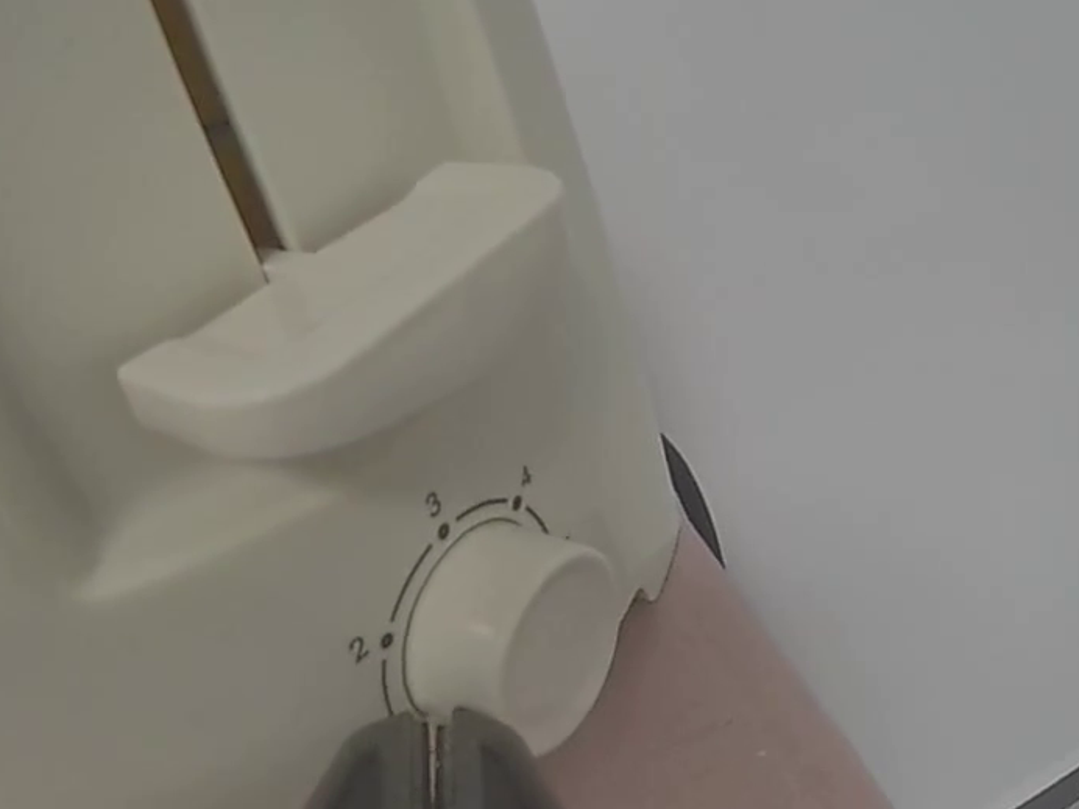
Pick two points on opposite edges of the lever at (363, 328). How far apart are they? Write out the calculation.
Actual size ~ 2.1 cm
Opposite edges: (318, 248), (413, 415)
Size in pixels = sqrt((413 - 318)**2 + (415 - 248)**2) = 192 px
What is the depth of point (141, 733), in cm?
7.7
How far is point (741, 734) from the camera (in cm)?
11.7
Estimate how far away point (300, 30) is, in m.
0.090
